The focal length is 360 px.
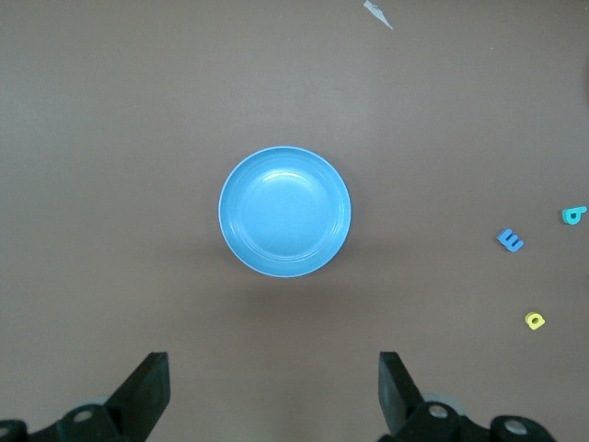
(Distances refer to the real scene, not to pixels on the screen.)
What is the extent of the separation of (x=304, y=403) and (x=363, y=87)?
0.517 meters

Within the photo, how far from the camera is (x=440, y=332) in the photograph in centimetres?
58.0

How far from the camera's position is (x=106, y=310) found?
0.584 meters

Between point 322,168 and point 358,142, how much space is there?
2.69 inches

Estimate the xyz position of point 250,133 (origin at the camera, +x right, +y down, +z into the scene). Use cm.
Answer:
(-7.0, -13.8, 53.7)

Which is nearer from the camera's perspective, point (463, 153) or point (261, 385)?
point (463, 153)

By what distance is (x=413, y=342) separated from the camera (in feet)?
1.911

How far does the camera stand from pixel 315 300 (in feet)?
1.886

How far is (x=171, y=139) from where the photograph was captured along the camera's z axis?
0.539 m

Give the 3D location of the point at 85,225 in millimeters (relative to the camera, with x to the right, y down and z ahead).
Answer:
(-337, 0, 563)

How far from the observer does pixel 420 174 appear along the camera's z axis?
542 mm

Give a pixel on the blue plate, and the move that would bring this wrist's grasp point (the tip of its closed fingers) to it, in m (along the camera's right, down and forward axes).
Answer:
(285, 212), offset (-0.008, -0.082, 0.385)

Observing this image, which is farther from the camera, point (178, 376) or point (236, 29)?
point (178, 376)

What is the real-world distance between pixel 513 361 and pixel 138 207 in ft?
2.162

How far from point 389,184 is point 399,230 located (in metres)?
0.074

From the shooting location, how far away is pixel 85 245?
568 millimetres

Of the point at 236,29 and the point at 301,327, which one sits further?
the point at 301,327

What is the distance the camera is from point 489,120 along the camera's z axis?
1.733 feet
